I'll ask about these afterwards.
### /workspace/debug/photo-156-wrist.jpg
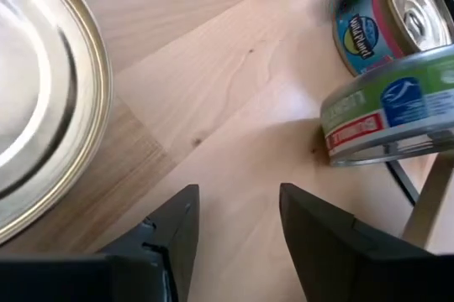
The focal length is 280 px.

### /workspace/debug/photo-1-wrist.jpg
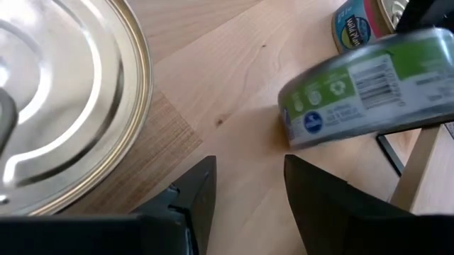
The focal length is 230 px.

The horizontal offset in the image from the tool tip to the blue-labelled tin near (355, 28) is 95mm to the right.
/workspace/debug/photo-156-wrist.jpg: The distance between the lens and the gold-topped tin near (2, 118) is 92mm.
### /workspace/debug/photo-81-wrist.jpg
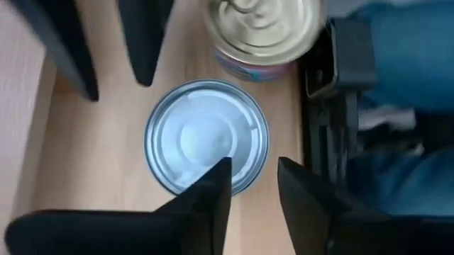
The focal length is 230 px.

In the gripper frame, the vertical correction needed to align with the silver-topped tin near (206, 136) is 2mm up.
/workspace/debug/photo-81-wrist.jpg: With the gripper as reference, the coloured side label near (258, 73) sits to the right.
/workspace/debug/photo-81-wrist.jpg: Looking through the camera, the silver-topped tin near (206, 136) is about 144mm away.
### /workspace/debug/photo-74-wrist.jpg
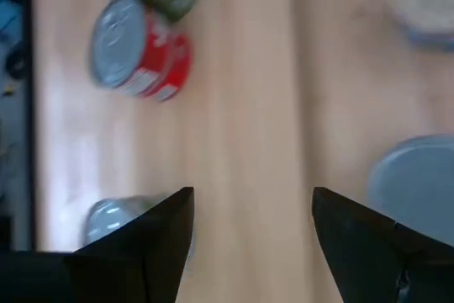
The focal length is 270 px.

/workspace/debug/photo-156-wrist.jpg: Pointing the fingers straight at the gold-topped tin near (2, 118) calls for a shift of 80mm to the left and 34mm up.
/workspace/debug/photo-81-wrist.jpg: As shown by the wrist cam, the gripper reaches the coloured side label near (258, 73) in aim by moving up.
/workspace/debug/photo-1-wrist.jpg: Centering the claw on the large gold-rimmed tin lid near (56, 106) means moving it 77mm to the left and 32mm up.
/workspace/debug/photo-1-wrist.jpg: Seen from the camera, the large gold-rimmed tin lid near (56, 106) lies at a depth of 90mm.
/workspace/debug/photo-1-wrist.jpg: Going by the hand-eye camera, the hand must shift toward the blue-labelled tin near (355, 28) up.
